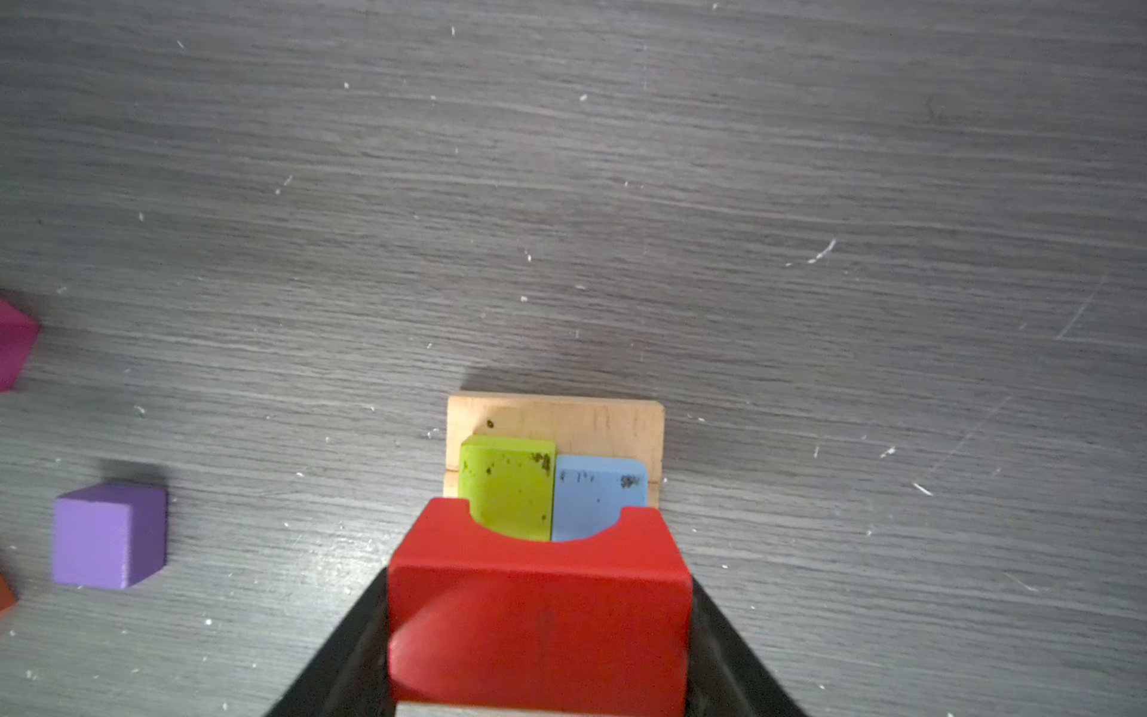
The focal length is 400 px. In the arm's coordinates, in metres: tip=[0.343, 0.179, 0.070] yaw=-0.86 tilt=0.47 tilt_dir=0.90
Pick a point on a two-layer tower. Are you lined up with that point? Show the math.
Two-layer tower: pixel (559, 418)
Spot straight below the gripper: (548, 589)
Error right in the image ≈ 0.000 m
Error up in the image ≈ 0.032 m
Image right, in the arm's axes = (cos(yaw), sin(yaw)) = (cos(-0.86), sin(-0.86)) = (0.652, -0.758)
Image up, in the arm's axes = (-sin(yaw), cos(yaw)) = (0.758, 0.652)
Move = error right × image right + error up × image up = 0.000 × (0.652, -0.758) + 0.032 × (0.758, 0.652) = (0.024, 0.021) m
Target = tip + move = (0.343, 0.179) + (0.024, 0.021) = (0.367, 0.200) m
Distance to move = √(0.024² + 0.021²) = 0.032 m
Lined up (within 0.02 m)? 0.032 ≥ 0.02, so no
